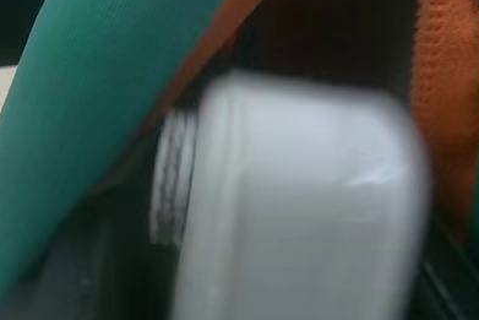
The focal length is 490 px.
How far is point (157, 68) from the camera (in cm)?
6.5
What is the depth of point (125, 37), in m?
0.064
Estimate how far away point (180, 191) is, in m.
0.064
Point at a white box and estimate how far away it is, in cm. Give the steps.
Position in the image: (284, 287)
Edge pixels: (179, 263), (408, 296)
Span in pixels = sqrt((408 - 179)^2 + (296 - 263)^2) = 231 px
True span ≈ 2.9 cm
Distance from the camera = focal length * true span / span in pixels = 490 * 2.9 / 231 = 6.2 cm
